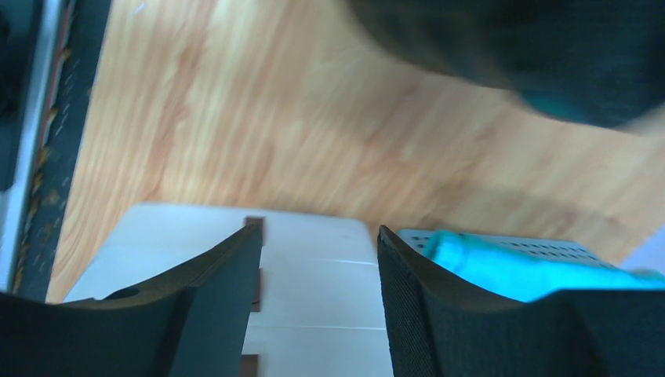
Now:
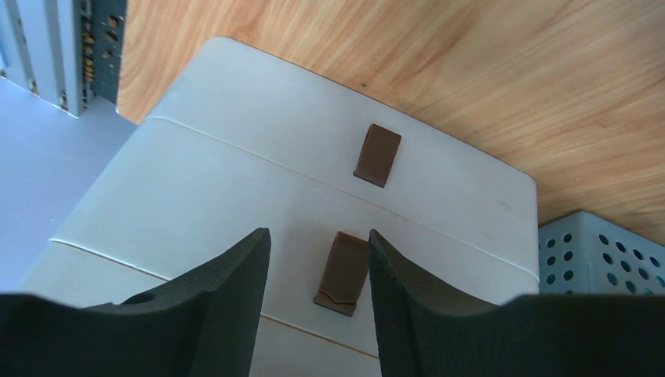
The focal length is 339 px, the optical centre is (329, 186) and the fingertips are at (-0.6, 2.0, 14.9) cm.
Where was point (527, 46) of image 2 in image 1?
[303, 149]
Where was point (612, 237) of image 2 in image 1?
[421, 235]
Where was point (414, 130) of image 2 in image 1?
[275, 215]
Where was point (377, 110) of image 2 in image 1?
[248, 212]
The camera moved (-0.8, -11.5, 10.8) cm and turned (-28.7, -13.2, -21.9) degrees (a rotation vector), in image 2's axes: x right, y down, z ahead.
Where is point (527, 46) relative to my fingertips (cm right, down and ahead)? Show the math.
Same point in image 1: (303, 149)
Lens distortion: small
With the camera's turn undone = (303, 149) rotated by (28.7, 13.2, 21.9) degrees = (442, -41)
Parallax in y = -41 - 46 = -87 px
Pixels from centre = -41 - 186 = -227 px
Depth = (focal length * move down - pixels from centre * move ahead) / parallax = (339 * (-11.5) - (-227) * 10.8) / (-87) = (-3898.5 - (-2451.6)) / (-87) = -1446.9 / (-87) = 16.6 cm
Right of the camera ~ 9.8 cm
Down from the camera ~ -7.0 cm
From the fingertips = (right, down, depth) - fingertips = (9.8, -7.0, 16.6) - (-0.6, 2.0, 14.9) = (10.4, -9.0, 1.7) cm
Between the fingers? no
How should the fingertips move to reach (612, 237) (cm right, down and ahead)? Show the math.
Same point in image 1: (421, 235)
Lens distortion: small
With the camera's turn undone = (421, 235) rotated by (28.7, 13.2, 21.9) degrees = (522, 113)
Parallax in y = 113 - 237 = -124 px
Pixels from centre = 113 - 186 = -73 px
Depth = (focal length * move down - pixels from centre * move ahead) / parallax = (339 * (-11.5) - (-73) * 10.8) / (-124) = (-3898.5 - (-788.4)) / (-124) = -3110.1 / (-124) = 25.1 cm
Right of the camera ~ 21.3 cm
Down from the camera ~ 3.8 cm
From the fingertips = (right, down, depth) - fingertips = (21.3, 3.8, 25.1) - (-0.6, 2.0, 14.9) = (21.9, 1.8, 10.2) cm
Between the fingers? no
